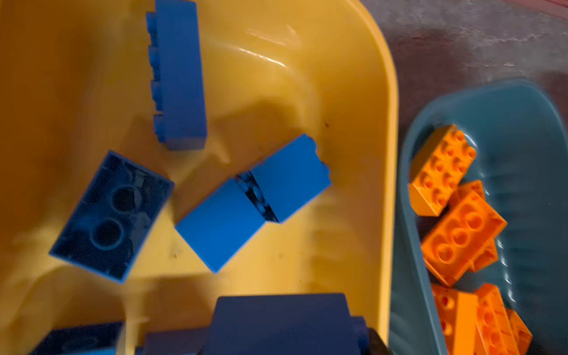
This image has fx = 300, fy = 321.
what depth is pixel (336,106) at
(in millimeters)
~189 mm
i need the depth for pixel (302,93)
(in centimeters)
~20.0 cm
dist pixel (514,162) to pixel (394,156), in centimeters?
~16.4 cm
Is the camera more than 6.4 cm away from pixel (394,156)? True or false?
true
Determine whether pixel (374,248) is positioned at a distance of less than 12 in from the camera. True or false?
true
